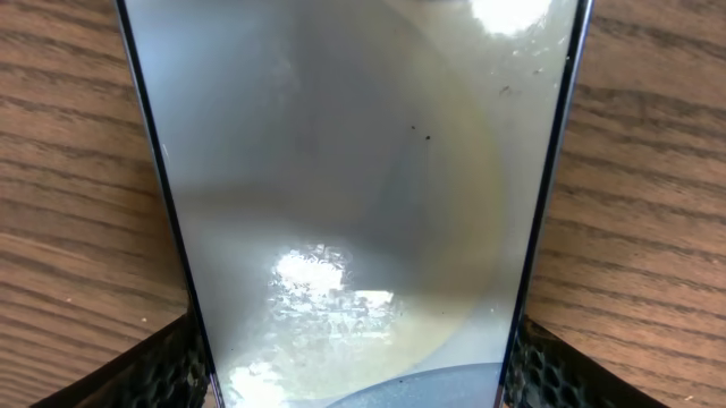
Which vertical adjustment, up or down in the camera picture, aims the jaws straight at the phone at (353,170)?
Up.

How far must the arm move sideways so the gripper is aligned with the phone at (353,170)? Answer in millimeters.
Left: 1 millimetre.

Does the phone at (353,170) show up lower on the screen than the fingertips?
No.

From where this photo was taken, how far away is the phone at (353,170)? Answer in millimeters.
72 millimetres.

